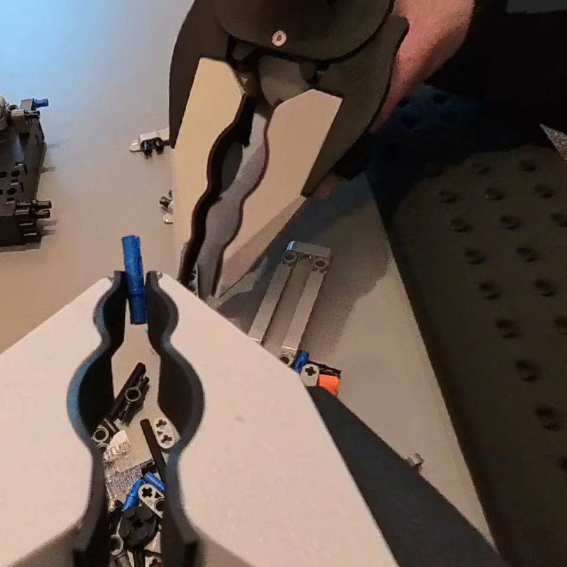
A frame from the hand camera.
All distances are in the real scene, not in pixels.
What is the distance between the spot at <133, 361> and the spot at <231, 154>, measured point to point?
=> 11.5 centimetres
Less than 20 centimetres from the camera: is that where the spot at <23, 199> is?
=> nope
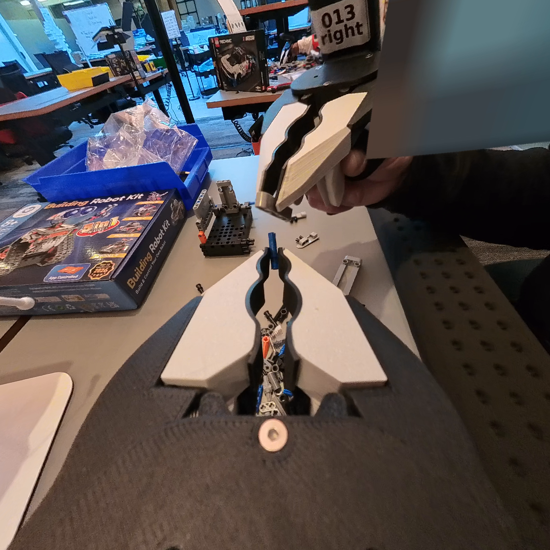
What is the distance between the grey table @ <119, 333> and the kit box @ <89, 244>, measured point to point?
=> 13.8 centimetres
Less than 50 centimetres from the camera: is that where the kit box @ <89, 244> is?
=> yep
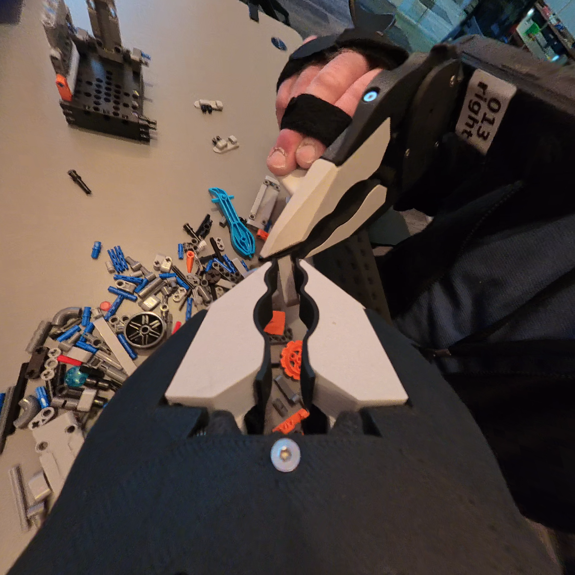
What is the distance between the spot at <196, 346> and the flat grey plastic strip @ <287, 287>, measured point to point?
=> 8.1 centimetres
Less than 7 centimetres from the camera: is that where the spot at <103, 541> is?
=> yep
